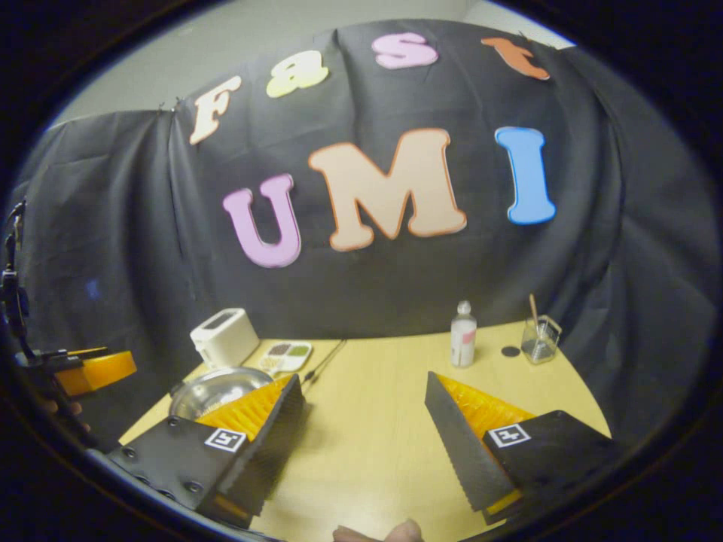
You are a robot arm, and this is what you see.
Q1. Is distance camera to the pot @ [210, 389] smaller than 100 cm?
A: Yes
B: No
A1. A: Yes

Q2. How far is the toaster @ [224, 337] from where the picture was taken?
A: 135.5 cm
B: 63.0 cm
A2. B: 63.0 cm

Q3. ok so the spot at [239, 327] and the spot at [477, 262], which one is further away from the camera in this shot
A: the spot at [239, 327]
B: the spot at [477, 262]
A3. A: the spot at [239, 327]

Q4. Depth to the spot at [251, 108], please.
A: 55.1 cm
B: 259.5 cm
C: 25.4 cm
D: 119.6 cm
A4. A: 55.1 cm

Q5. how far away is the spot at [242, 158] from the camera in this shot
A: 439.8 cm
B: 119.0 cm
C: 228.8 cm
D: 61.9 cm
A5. D: 61.9 cm

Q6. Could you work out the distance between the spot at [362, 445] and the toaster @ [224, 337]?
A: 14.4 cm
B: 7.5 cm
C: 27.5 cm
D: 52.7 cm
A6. D: 52.7 cm

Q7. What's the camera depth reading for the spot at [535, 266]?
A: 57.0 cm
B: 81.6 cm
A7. A: 57.0 cm

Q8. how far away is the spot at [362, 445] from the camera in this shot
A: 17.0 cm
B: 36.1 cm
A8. B: 36.1 cm

